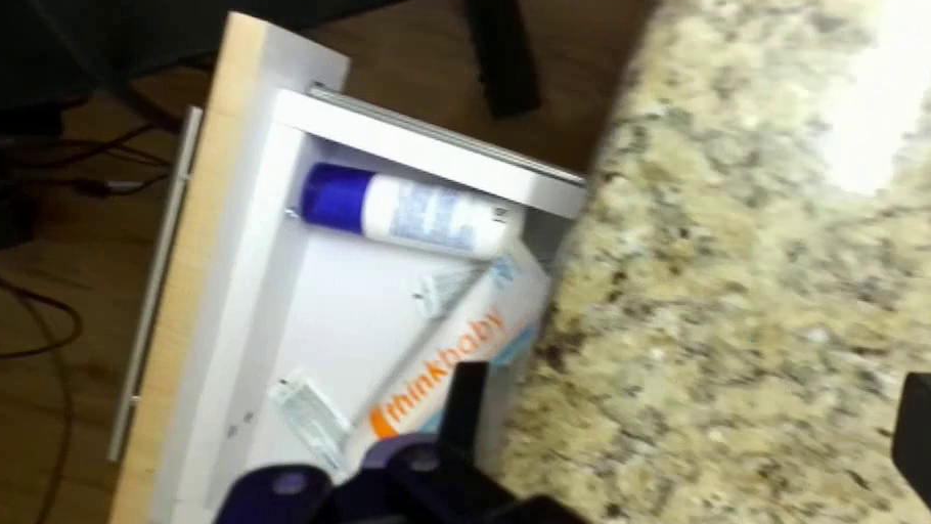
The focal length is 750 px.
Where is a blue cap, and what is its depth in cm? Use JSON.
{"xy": [338, 183], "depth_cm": 39.5}
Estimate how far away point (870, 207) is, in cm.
30.3
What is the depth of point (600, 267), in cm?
31.3
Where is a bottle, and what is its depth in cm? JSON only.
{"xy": [405, 212], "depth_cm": 39.7}
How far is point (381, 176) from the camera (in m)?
0.394
